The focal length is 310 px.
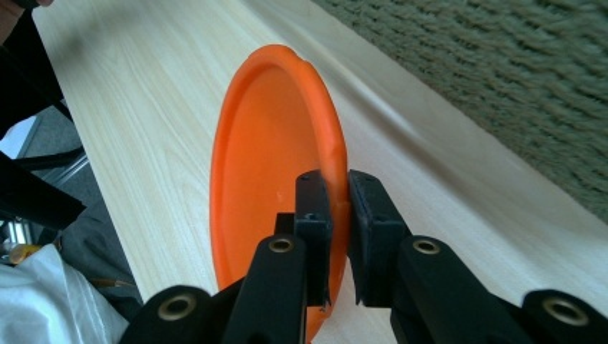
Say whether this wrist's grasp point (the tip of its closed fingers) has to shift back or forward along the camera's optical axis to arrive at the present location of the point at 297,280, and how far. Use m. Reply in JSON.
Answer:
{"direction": "back", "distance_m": 0.054}

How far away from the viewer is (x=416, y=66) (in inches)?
8.12

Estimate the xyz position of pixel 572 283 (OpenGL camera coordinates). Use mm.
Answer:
(133, -55, -152)

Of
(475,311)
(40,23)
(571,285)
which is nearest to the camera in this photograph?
(475,311)

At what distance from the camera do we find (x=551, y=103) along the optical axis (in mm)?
134

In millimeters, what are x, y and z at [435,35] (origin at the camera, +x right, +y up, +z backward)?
(71, 74, -167)

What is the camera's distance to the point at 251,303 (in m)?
0.053

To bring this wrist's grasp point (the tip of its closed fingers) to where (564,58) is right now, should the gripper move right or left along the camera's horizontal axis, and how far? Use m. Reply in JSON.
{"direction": "right", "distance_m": 0.089}

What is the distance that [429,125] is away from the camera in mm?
202

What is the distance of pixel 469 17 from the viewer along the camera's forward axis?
0.140m

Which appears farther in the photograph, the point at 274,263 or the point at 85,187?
the point at 85,187

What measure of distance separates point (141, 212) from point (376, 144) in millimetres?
193

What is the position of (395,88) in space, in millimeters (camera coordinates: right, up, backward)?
(64, 59, -219)

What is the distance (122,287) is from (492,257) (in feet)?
1.172

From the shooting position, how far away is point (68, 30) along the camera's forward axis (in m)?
0.386

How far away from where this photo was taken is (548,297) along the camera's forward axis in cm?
5.4

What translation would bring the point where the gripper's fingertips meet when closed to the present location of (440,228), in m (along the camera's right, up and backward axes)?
(0.070, -0.026, -0.067)

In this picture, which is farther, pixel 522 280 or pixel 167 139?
pixel 167 139

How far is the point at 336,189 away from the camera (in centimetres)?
9.3

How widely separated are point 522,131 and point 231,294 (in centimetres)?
16.7

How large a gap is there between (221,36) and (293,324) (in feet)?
0.980

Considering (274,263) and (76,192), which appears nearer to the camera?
(274,263)

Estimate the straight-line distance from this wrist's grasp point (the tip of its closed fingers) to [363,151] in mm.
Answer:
105

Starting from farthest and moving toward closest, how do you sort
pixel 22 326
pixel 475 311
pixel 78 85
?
pixel 78 85 → pixel 22 326 → pixel 475 311

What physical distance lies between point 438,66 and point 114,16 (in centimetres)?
37.3

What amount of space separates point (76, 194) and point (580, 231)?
1.587m

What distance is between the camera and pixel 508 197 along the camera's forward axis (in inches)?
6.85
